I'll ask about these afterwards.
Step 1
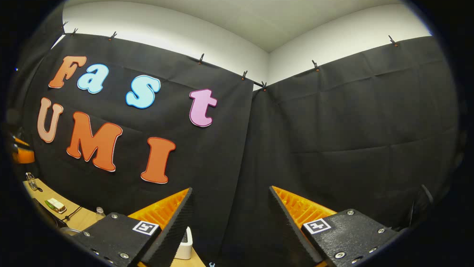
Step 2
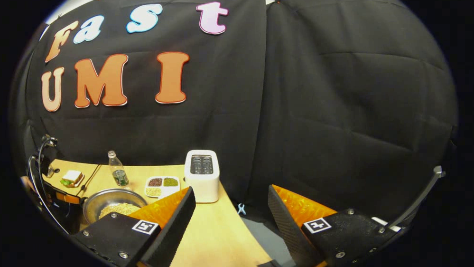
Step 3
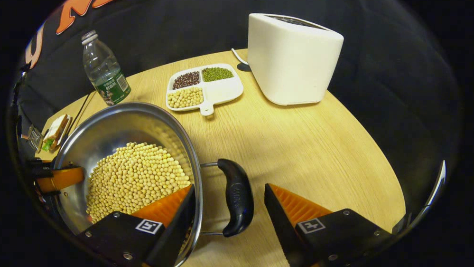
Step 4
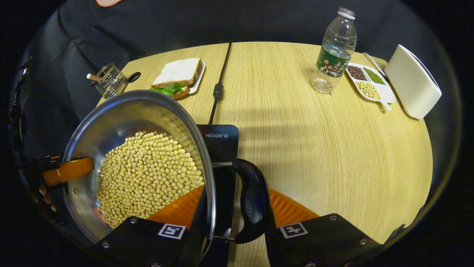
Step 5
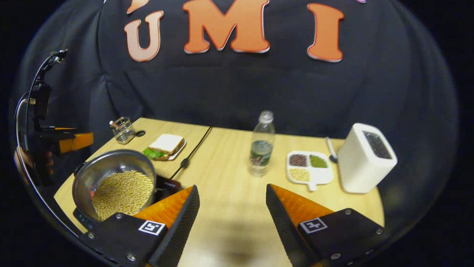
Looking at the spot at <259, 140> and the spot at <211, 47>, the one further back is the spot at <211, 47>.
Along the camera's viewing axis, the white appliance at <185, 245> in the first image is 15.3 inches out.
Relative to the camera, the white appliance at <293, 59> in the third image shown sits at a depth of 6.8 inches.
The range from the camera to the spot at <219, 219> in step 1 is 31.6 inches.
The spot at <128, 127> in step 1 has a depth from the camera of 24.0 inches.
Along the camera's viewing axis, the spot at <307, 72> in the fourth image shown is 13.3 inches out.
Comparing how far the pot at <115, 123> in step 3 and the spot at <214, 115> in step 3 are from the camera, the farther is the spot at <214, 115> in step 3.
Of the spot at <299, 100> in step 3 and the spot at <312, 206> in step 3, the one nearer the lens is the spot at <312, 206> in step 3.
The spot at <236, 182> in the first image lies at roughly 35.2 inches from the camera.
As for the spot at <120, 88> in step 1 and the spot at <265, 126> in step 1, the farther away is the spot at <265, 126> in step 1.
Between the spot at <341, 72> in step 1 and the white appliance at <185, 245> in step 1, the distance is 41.3 inches.
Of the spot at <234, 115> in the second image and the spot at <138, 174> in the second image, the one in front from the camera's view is the spot at <138, 174> in the second image.
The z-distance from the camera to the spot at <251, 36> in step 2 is 26.7 inches.
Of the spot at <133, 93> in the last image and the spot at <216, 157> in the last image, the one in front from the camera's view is the spot at <216, 157> in the last image.
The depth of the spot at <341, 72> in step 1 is 22.8 inches.
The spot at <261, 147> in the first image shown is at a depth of 35.2 inches.
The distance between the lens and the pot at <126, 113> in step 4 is 6.7 inches.
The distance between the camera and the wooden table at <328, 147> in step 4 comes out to 9.4 inches.
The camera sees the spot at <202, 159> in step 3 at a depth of 7.7 inches.
